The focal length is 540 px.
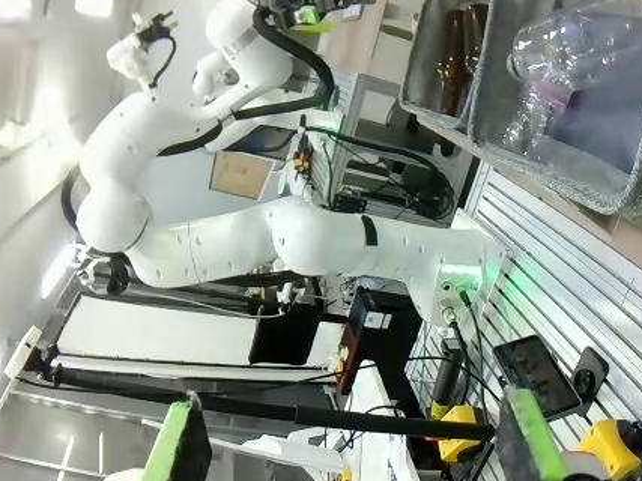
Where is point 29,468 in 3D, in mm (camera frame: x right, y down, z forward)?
(-1610, 1223, 2512)

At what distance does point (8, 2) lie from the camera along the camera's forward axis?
2488mm

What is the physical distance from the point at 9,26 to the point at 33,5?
31.9 centimetres

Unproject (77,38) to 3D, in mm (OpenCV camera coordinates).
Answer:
(-1845, -1541, 3669)

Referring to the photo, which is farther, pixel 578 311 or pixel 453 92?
pixel 453 92

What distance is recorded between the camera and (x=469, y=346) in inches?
37.43

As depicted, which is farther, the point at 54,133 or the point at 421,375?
the point at 54,133

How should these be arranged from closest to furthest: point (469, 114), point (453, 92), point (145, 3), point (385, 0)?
point (469, 114), point (453, 92), point (385, 0), point (145, 3)

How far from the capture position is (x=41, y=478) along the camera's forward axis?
97.94 inches

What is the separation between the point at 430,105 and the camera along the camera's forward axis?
0.91 m

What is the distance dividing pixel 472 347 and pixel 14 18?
3.02 m

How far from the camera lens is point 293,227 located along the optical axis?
87.7cm

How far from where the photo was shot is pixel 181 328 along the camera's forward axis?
405.9 cm

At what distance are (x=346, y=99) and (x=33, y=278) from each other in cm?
267.5

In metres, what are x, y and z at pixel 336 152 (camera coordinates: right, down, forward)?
(0.064, -0.385, 2.366)

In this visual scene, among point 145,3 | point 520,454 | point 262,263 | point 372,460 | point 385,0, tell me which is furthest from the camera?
point 145,3

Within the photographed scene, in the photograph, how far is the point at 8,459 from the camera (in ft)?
8.17

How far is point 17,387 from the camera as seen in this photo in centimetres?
304.2

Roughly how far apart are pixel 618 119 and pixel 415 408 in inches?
31.02

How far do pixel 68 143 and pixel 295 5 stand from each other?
379.7 cm

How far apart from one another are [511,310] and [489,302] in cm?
7.2

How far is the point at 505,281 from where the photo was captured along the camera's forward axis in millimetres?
895

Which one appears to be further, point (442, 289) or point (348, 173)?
point (348, 173)
